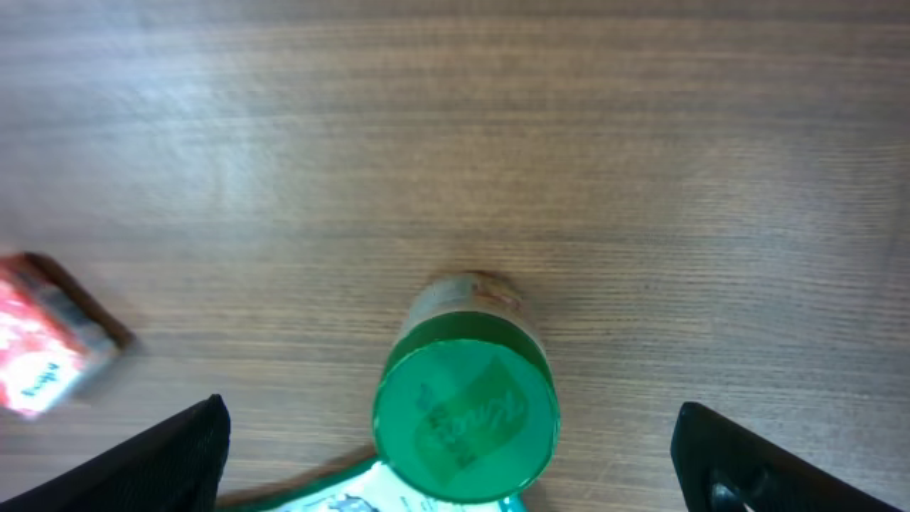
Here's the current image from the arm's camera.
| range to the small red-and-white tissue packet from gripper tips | 240 millimeters |
